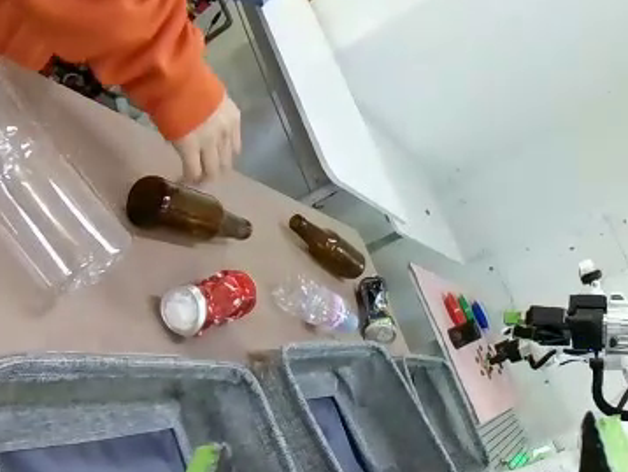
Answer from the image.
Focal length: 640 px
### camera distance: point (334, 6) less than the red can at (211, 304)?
No

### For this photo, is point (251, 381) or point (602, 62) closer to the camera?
Point (251, 381)

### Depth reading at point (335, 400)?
Approx. 0.83 meters

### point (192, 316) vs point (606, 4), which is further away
Point (606, 4)

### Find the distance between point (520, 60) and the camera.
Approx. 2.66 meters

